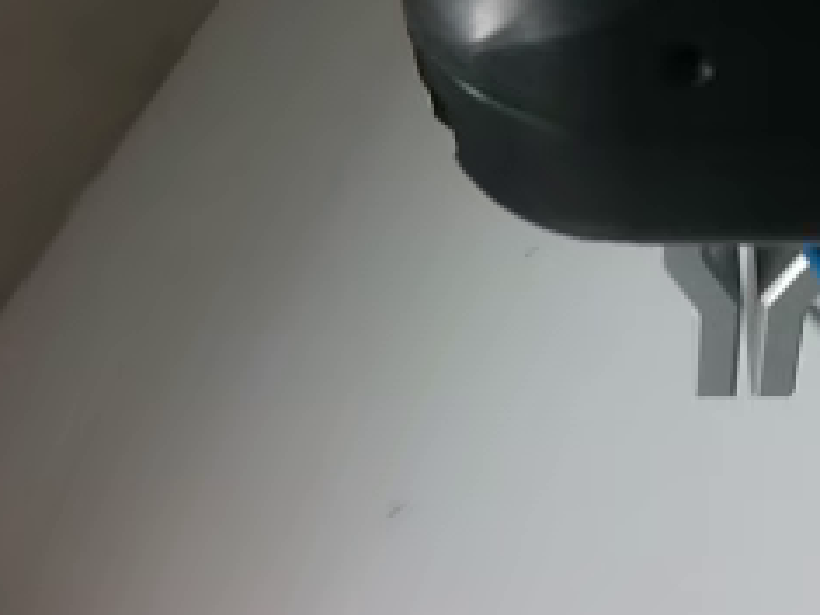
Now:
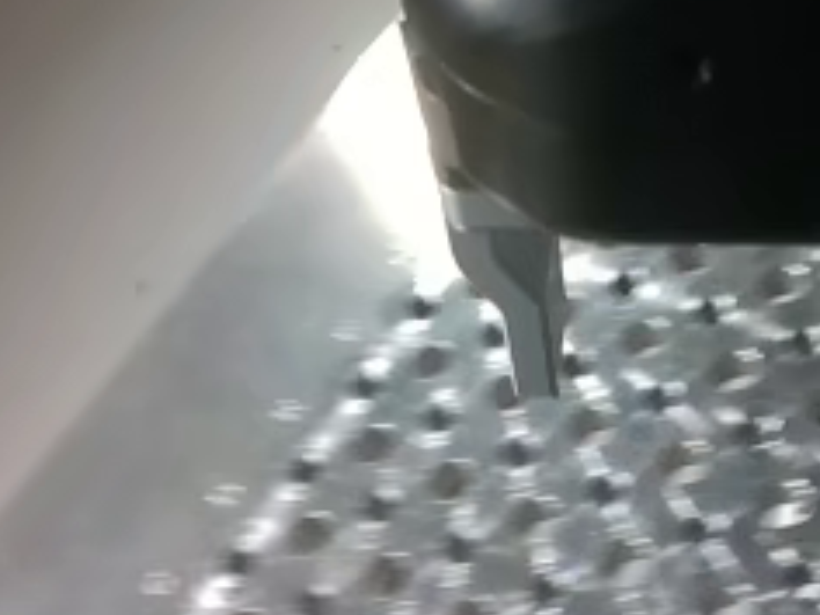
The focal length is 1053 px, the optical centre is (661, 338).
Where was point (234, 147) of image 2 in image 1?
out of view
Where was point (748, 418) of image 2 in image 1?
out of view
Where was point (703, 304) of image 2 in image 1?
out of view
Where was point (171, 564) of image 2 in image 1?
out of view
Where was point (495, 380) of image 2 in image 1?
out of view
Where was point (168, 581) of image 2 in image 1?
out of view
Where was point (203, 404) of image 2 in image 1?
out of view
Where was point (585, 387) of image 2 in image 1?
out of view
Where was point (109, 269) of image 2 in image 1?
out of view
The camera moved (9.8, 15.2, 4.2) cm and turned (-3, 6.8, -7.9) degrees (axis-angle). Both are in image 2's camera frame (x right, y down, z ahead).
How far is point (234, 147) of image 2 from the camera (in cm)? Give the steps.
Same point in image 1: out of view, so can't triangulate
Depth by eye: about 26.7 cm
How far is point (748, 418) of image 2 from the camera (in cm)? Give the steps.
Same point in image 1: out of view, so can't triangulate
Depth by eye: about 18.9 cm
